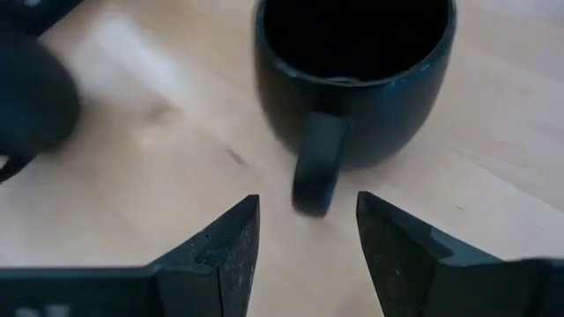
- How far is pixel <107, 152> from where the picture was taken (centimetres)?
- It's roughly 25 centimetres from the lens.
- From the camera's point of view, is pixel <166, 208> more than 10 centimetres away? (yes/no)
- Yes.
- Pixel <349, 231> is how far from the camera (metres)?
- Approximately 0.19 metres.
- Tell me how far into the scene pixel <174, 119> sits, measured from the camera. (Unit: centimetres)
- 25 centimetres, roughly.
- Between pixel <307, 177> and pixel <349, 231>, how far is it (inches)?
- That's roughly 3 inches.
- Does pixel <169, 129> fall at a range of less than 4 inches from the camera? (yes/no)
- No.
